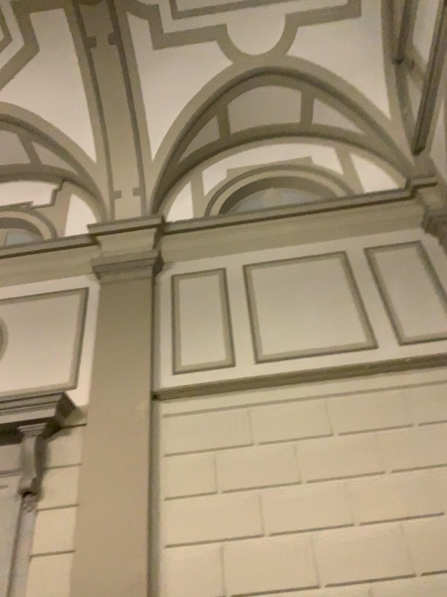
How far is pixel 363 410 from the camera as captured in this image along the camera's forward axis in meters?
4.13

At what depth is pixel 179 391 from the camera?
175 inches

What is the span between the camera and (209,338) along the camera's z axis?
15.7ft

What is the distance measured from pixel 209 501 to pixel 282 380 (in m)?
1.18

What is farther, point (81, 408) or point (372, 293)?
point (372, 293)

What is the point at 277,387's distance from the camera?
4371 mm

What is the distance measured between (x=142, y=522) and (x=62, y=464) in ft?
3.05

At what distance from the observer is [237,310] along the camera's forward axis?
16.3 ft

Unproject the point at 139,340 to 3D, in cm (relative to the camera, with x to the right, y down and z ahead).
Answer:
(-79, 45, 473)

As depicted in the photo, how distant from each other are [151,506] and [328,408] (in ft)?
5.34

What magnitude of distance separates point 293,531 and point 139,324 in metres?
2.32

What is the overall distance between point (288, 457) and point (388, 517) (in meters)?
0.83

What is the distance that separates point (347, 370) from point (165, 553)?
81.5 inches

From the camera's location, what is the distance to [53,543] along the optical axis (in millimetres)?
3799

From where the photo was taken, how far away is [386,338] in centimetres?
452

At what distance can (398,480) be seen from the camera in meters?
3.74

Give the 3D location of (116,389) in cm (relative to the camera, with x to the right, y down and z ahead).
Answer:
(-94, 86, 441)

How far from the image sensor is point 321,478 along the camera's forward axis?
3836 mm

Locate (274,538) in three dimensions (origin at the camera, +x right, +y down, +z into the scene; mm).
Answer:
(378, 1779, 3607)
